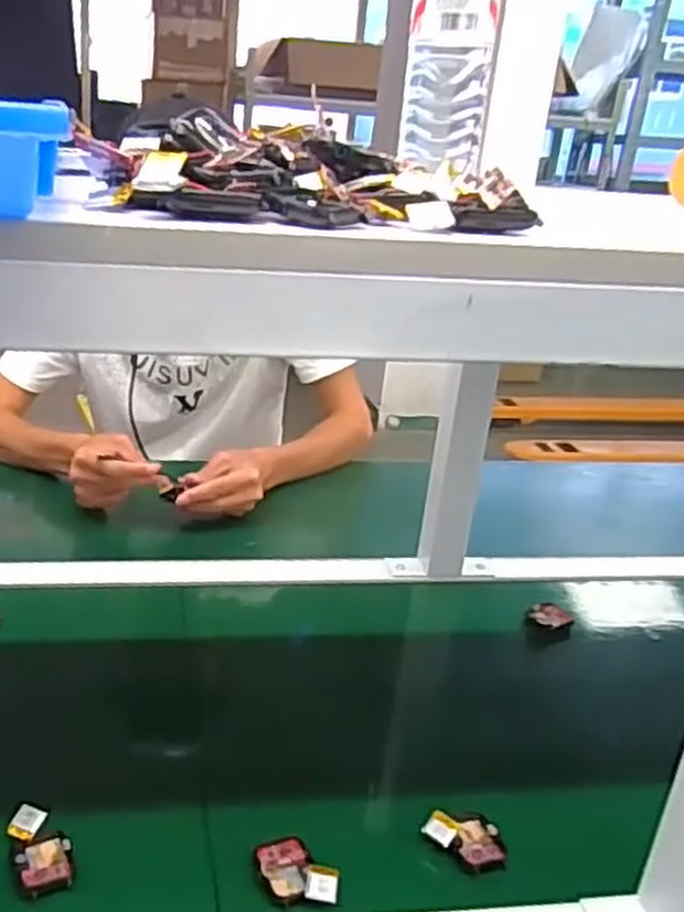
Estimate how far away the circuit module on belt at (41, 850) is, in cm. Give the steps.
Edge pixels: (34, 804), (34, 899)
True size ≈ 6.3 cm
Size in pixels = 899 - 804 = 95 px
Focal length ≈ 820 px
Depth = focal length * true size / size in pixels = 820 * 6.3 / 95 = 54.4 cm
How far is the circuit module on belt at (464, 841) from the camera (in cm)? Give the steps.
Edge pixels: (433, 811), (505, 866)
True size ≈ 6.4 cm
Size in pixels = sqrt((505 - 433)^2 + (866 - 811)^2) = 91 px
Depth = focal length * true size / size in pixels = 820 * 6.4 / 91 = 57.7 cm
